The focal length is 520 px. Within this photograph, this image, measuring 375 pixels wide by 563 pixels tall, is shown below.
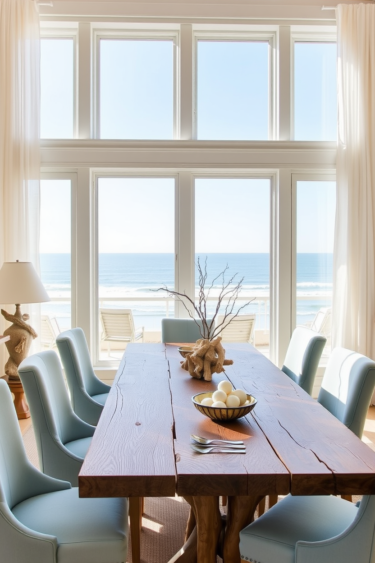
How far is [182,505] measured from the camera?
2.89 m

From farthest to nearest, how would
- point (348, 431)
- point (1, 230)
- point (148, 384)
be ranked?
point (1, 230) → point (148, 384) → point (348, 431)

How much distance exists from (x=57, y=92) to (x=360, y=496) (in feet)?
14.0

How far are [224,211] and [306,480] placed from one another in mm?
3790

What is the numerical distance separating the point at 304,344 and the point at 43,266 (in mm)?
2839

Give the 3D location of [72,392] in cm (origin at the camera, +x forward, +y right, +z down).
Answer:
(294, -65, 63)

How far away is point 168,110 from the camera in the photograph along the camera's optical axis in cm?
499

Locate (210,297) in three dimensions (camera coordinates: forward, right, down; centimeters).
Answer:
(525, 23, 17)

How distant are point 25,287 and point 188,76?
253cm

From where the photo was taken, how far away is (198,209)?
16.6ft

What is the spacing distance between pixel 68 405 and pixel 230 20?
394 centimetres

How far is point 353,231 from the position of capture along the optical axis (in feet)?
15.6

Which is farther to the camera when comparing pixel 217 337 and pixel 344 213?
pixel 344 213

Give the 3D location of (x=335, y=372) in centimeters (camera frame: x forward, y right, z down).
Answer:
(257, 73, 45)

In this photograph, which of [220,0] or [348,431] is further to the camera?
[220,0]

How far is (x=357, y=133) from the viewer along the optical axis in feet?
15.7

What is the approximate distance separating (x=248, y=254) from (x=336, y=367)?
2614 mm

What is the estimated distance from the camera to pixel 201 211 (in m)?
5.06

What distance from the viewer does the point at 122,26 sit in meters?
4.89

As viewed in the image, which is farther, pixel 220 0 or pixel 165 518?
pixel 220 0

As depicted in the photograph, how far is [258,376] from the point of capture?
2.74m

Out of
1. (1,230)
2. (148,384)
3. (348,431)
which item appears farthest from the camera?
(1,230)

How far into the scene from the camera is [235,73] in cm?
505
